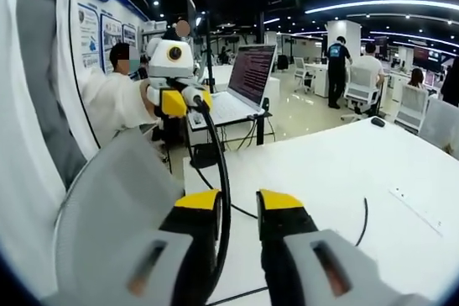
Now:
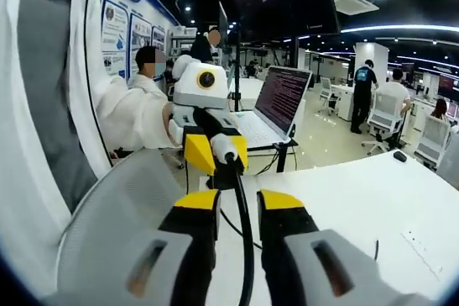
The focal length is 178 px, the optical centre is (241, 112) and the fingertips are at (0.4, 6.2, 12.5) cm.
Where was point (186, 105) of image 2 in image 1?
[160, 76]
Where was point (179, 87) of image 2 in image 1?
[152, 62]
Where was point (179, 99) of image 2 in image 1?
[154, 72]
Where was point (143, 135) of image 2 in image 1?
[124, 113]
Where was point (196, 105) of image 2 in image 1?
[168, 76]
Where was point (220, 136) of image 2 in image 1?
[188, 87]
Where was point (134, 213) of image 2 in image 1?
[124, 193]
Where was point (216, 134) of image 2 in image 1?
[185, 87]
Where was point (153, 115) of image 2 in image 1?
[132, 93]
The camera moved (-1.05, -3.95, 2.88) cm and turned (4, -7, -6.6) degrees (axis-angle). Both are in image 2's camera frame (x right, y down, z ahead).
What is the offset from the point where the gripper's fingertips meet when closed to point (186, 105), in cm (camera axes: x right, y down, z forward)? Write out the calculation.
Match in image 1: (160, 76)
Lens distortion: too large to triangulate
Estimated depth ≈ 24.4 cm
Right of the camera ≈ -7.8 cm
Down from the camera ≈ -1.1 cm
Offset = (right, down, depth) - fingertips = (-7.8, -1.1, 24.4) - (0.4, 6.2, 12.5) = (-8.2, -7.3, 11.9) cm
Between the fingers? no
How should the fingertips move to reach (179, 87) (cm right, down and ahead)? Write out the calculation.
Match in image 1: (152, 62)
Lens distortion: too large to triangulate
Estimated depth ≈ 23.7 cm
Right of the camera ≈ -8.7 cm
Down from the camera ≈ -3.6 cm
Offset = (right, down, depth) - fingertips = (-8.7, -3.6, 23.7) - (0.4, 6.2, 12.5) = (-9.1, -9.8, 11.2) cm
Between the fingers? no
